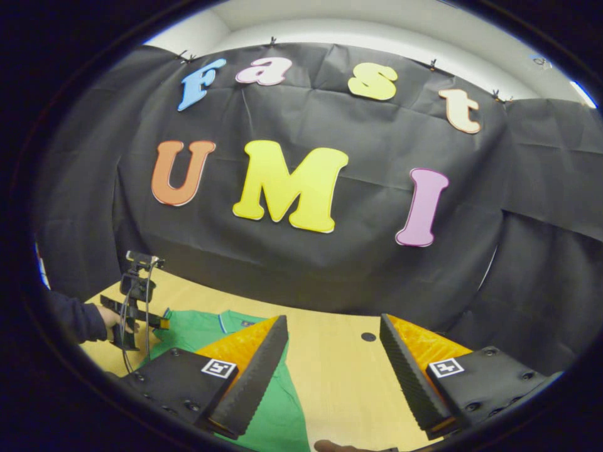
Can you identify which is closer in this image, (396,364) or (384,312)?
(396,364)

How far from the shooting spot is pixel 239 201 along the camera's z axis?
2.257ft

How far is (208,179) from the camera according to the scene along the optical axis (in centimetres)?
68.6

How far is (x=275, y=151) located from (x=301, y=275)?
1.636 ft

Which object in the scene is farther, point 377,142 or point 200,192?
point 200,192

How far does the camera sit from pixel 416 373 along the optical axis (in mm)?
56

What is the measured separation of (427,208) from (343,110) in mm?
518

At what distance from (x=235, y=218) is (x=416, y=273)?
0.700 metres

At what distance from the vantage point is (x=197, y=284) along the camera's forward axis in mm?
747

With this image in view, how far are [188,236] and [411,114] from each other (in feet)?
3.391

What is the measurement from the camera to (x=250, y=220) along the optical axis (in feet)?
2.264

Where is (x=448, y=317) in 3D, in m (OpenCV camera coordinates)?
(0.658, 0.482, 0.651)

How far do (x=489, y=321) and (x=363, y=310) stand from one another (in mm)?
587

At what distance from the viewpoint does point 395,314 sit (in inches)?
27.23

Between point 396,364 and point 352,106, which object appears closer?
point 396,364

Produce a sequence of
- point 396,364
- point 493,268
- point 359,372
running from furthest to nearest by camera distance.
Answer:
point 493,268, point 359,372, point 396,364

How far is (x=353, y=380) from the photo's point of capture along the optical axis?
1.191 feet

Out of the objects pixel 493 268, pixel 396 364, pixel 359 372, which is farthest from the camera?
pixel 493 268

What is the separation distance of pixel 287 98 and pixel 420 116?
1.751ft

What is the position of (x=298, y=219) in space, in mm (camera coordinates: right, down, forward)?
(-10, -25, 670)

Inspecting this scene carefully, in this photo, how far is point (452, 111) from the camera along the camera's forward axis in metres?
0.545

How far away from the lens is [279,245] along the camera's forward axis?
68.4 cm

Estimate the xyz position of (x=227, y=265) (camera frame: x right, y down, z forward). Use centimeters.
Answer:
(-28.4, 16.7, 71.7)
